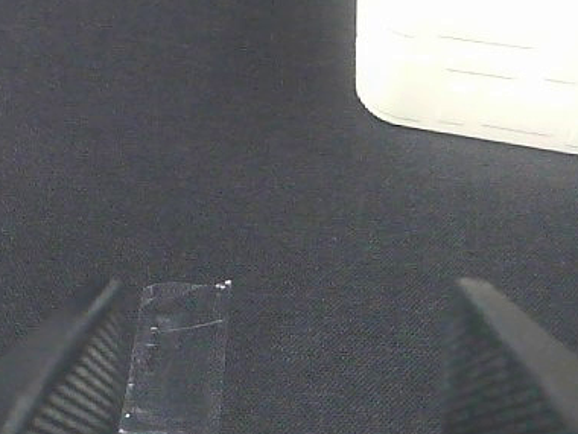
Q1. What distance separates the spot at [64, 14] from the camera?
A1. 49.6 centimeters

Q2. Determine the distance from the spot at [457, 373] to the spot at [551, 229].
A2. 32.9 centimeters

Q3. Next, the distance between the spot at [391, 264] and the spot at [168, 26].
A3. 22.0 centimeters

